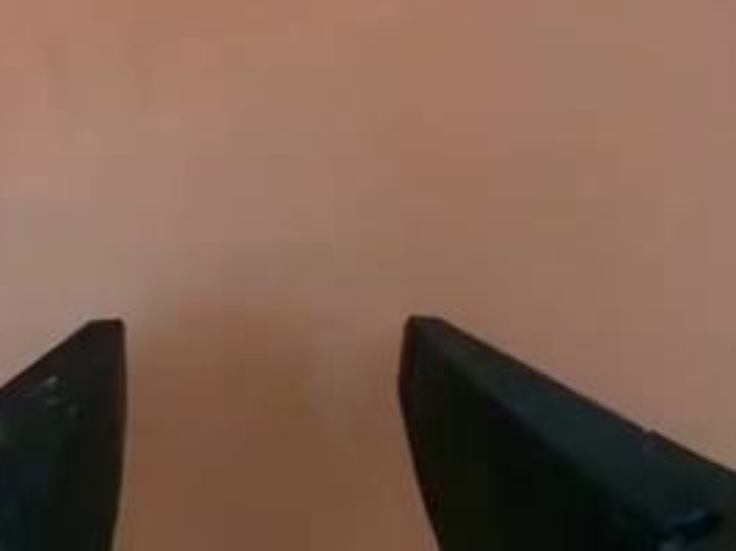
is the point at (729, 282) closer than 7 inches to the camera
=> yep
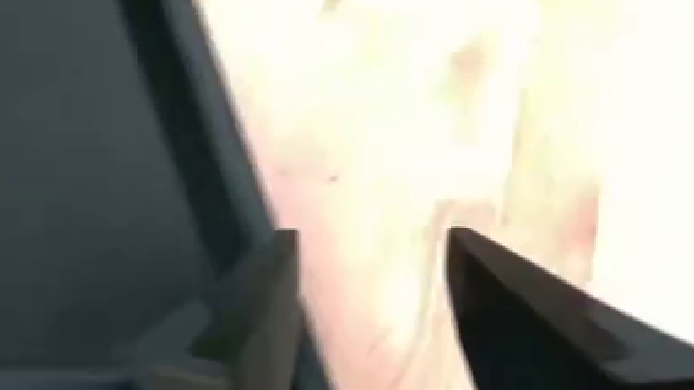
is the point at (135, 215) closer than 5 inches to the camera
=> nope
